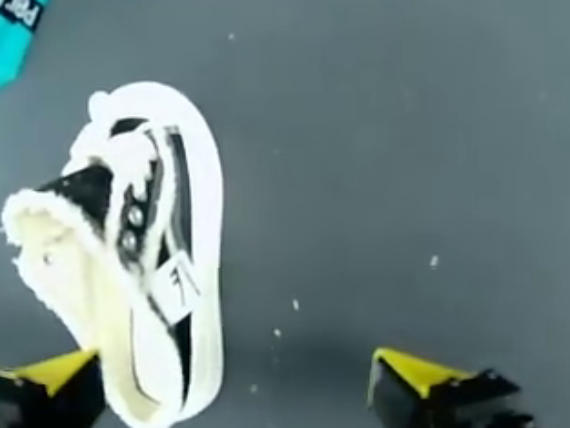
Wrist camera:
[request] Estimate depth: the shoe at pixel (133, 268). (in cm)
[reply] I'd estimate 19.3 cm.
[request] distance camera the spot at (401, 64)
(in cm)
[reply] 27.5 cm or so.
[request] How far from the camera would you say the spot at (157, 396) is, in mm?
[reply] Estimated at 230 mm.
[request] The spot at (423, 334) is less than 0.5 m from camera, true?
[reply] Yes.
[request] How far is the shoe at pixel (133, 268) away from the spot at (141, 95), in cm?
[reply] That's roughly 14.7 cm.
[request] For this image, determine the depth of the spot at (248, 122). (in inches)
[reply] The camera is 11.6 in from the spot at (248, 122).
